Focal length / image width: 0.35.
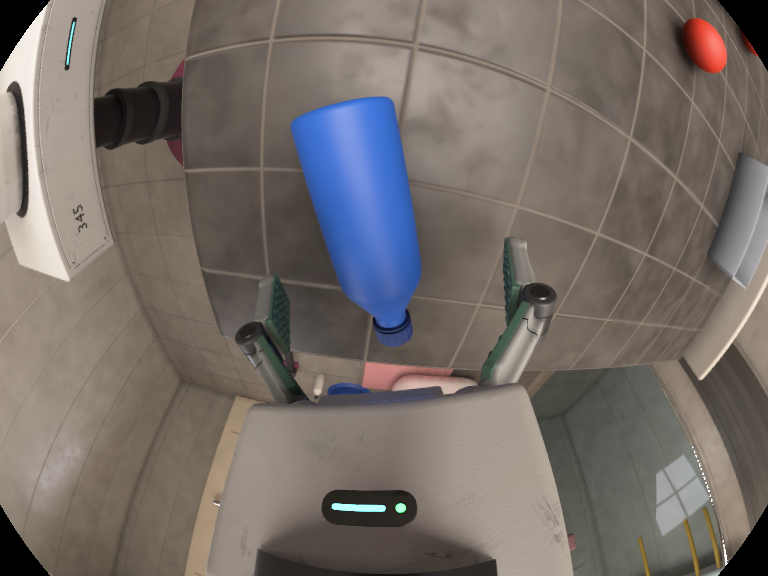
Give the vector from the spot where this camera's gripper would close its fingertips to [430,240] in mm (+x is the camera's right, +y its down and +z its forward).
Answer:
(30, -24, 28)

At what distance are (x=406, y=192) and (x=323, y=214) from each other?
43mm

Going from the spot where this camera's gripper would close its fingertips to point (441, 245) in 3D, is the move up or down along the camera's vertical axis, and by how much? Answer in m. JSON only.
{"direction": "up", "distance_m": 0.021}

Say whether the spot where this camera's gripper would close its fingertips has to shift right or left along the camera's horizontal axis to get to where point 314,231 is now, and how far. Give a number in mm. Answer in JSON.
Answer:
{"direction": "left", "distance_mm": 53}

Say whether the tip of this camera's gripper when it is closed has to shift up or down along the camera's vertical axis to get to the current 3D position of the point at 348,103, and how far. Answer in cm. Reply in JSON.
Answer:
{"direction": "up", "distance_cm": 6.7}

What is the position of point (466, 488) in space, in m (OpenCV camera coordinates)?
(0.016, 0.039, 0.039)

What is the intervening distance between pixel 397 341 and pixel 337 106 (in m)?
0.152

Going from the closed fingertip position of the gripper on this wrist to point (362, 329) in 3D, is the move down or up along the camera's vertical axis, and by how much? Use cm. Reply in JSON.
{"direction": "down", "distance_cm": 4.8}

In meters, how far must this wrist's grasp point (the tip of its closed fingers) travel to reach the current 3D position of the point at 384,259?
0.023

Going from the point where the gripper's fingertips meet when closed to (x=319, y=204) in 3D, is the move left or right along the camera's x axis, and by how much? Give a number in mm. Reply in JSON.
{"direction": "left", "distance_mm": 35}

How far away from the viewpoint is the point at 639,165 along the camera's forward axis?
133 mm

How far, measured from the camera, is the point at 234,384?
1800 millimetres

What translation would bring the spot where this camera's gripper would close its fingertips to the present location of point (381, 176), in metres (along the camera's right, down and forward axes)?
(-0.005, -0.040, -0.044)

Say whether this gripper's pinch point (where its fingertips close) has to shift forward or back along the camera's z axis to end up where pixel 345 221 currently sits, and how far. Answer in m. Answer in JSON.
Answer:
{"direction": "back", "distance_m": 0.035}

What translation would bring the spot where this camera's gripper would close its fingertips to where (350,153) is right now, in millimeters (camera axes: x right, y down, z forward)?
(-18, -48, -54)

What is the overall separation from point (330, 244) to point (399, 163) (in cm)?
5.5

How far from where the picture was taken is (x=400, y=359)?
261 millimetres

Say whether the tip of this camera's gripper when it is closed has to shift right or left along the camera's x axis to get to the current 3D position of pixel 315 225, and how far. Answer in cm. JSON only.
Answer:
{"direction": "left", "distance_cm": 5.2}

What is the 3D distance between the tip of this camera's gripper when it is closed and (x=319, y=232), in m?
0.063

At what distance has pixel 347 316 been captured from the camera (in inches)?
9.00
